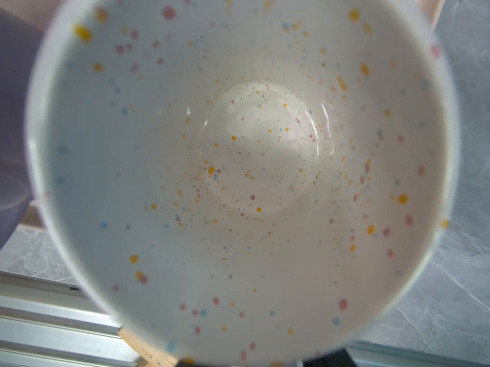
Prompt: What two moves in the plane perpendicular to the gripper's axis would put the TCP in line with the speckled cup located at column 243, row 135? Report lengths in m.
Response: 0.014 metres to the left / 0.053 metres up

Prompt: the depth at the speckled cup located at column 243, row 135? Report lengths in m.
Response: 0.123 metres

